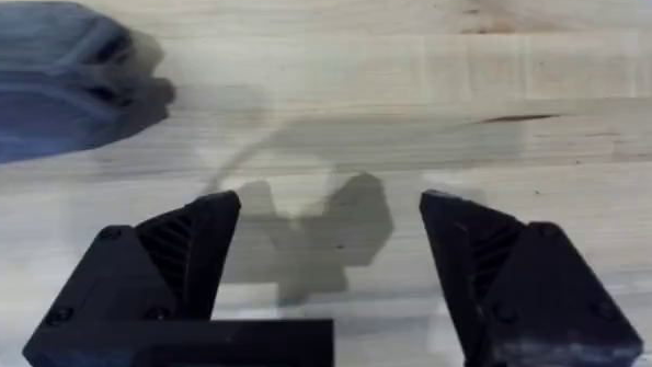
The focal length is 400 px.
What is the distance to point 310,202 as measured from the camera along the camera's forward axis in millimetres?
269

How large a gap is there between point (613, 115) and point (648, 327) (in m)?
0.156

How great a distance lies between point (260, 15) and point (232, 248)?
0.505 feet

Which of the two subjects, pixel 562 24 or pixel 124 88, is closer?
pixel 124 88

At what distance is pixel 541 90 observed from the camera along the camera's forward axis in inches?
10.90

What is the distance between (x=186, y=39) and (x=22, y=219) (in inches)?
6.12

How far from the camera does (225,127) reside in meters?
0.262

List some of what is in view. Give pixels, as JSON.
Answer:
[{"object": "bag", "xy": [48, 77]}]

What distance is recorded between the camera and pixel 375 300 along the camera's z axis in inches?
10.88

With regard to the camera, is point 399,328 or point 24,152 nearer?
point 24,152

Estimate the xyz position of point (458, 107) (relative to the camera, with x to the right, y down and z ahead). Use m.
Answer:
(0.091, -0.052, 0.273)

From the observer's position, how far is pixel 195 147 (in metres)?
0.261

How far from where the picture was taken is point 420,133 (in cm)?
27.2

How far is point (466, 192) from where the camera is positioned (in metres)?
0.277

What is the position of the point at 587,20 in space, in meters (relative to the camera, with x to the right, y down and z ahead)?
(0.183, -0.114, 0.277)

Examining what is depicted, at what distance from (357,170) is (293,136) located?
0.161 feet

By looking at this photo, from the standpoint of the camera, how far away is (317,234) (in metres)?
0.271
